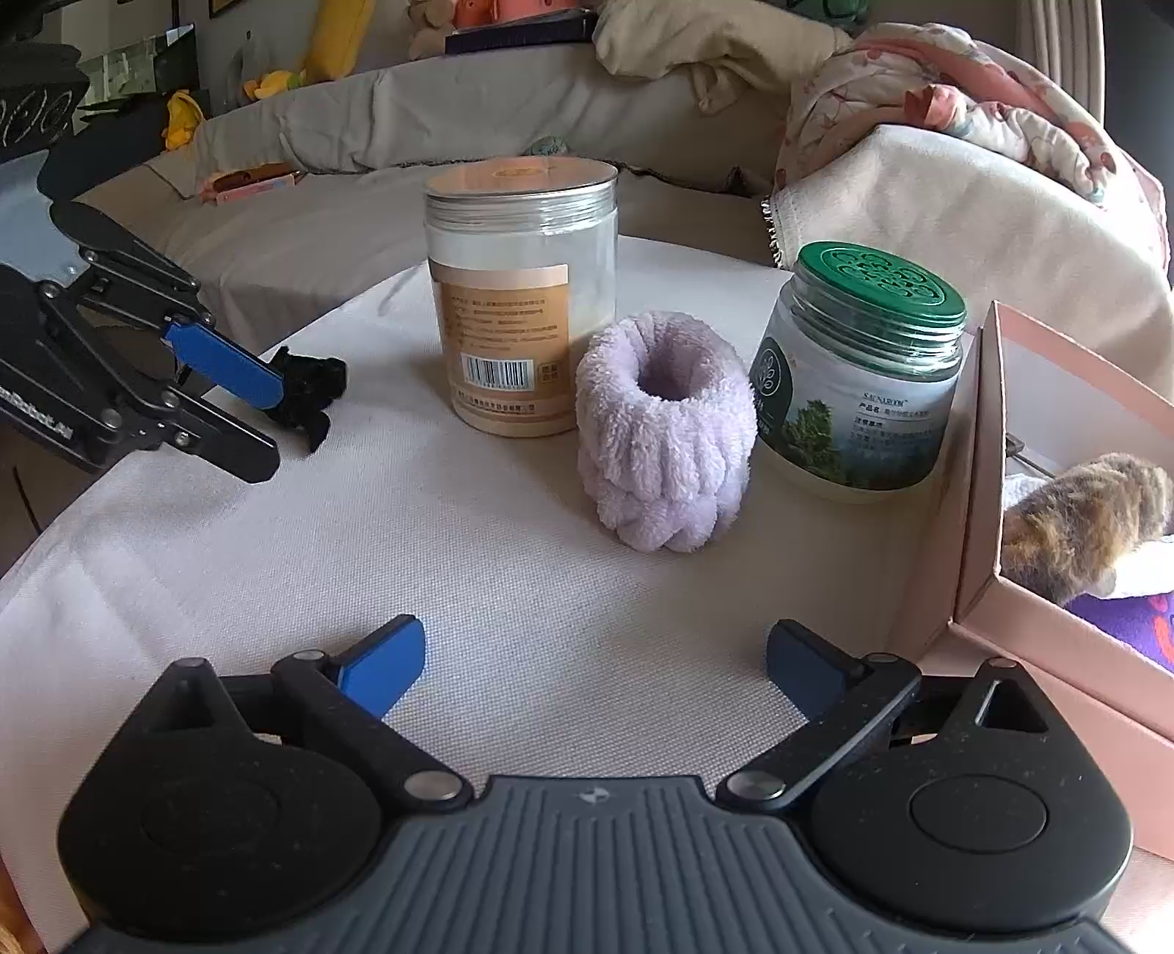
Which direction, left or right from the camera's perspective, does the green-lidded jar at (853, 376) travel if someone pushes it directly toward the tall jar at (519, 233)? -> left
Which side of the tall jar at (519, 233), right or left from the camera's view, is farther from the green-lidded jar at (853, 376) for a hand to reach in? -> left
